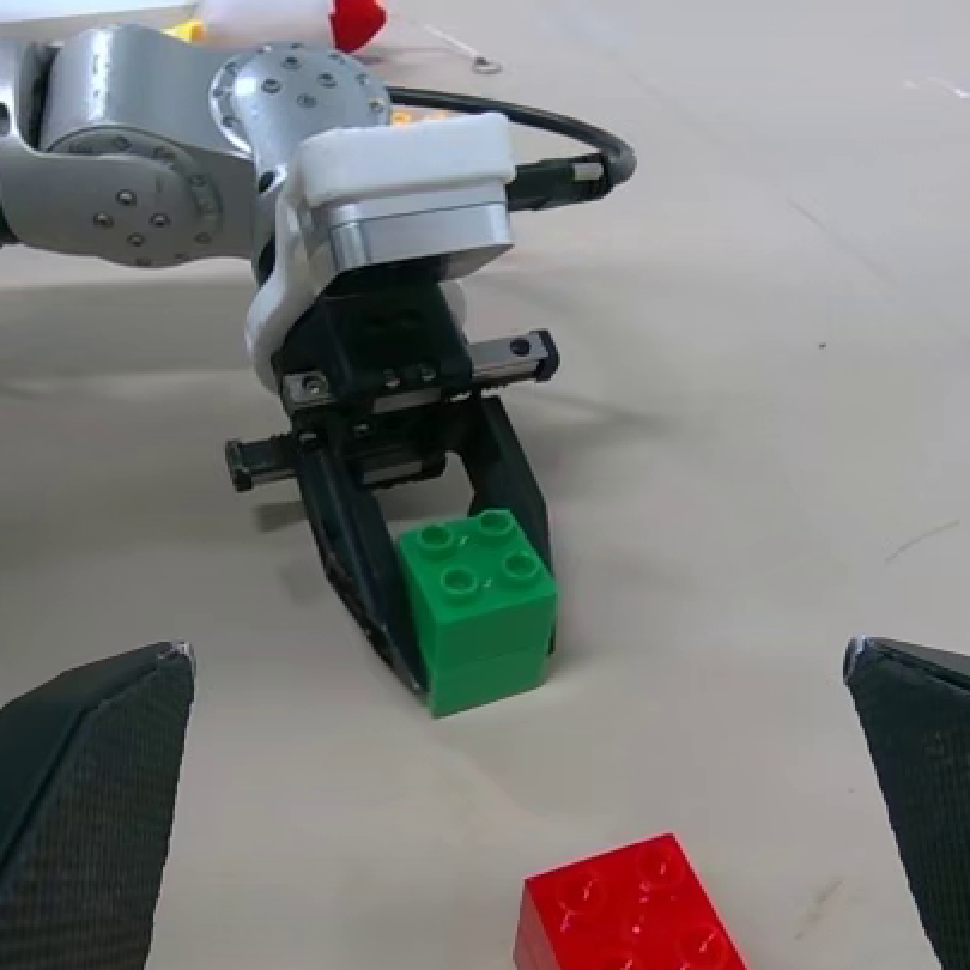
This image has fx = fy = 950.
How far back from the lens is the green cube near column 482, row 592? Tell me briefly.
I'd say 21.1 centimeters.
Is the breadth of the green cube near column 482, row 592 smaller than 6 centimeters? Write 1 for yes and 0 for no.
1
